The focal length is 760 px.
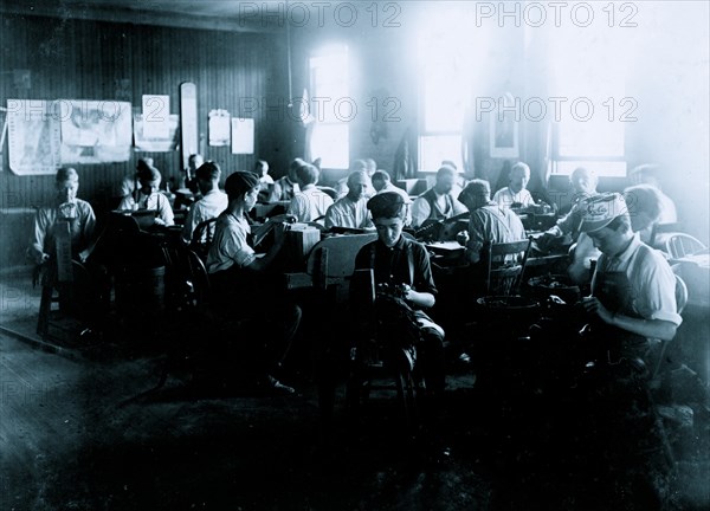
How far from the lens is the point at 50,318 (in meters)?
6.81

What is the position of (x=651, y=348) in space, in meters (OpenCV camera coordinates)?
(1.32, 0.42, 3.40)

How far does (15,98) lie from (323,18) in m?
4.75

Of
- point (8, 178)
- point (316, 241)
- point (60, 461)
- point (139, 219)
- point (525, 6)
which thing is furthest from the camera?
point (8, 178)

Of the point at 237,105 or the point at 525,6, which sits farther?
the point at 237,105

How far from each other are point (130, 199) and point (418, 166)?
441 centimetres

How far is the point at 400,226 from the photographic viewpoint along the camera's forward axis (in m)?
3.96

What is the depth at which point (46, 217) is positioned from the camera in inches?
246

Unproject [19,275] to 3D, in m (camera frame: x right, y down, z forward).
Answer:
(-4.23, 0.25, 9.59)

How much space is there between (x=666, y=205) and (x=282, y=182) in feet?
15.8

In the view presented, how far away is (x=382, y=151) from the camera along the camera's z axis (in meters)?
11.2

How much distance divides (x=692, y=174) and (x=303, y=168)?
146 inches

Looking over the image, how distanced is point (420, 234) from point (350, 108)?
630 cm

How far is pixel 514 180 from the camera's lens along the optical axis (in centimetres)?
781

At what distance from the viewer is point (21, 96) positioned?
35.2 feet

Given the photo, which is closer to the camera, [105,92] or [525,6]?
[525,6]

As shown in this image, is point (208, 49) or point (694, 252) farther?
point (208, 49)

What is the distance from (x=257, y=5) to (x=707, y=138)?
22.9ft

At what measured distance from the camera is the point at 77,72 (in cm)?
1123

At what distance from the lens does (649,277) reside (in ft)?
10.9

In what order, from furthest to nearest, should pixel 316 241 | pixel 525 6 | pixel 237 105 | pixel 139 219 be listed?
pixel 237 105, pixel 525 6, pixel 139 219, pixel 316 241

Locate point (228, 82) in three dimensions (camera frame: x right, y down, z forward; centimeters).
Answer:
(-209, -288, 1261)

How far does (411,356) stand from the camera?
3.63 metres
